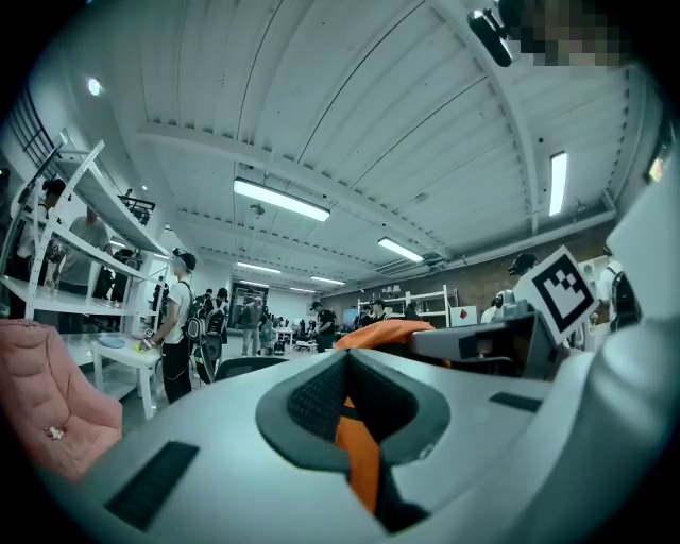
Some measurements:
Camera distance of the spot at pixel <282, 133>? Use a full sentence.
From where the picture was taken, the spot at pixel <282, 133> is about 1.30 metres away.
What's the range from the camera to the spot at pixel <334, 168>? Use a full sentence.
The distance between the lens and the spot at pixel <334, 168> is 1.74 metres.
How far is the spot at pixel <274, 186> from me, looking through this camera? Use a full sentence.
In this image, the depth of the spot at pixel <274, 186> is roughly 2.02 metres.
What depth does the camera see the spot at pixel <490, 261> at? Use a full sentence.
The range from the camera to the spot at pixel <490, 261> is 2.81 metres.
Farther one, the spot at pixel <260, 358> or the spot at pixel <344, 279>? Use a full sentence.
Of the spot at pixel <260, 358> and the spot at pixel <344, 279>, the camera is farther from the spot at pixel <344, 279>.
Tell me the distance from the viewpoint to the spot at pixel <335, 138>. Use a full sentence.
The camera sees the spot at pixel <335, 138> at a depth of 1.37 metres.
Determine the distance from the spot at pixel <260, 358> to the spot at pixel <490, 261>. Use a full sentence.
The vector from the spot at pixel <260, 358> to the spot at pixel <490, 261> has a length of 4.30 metres.
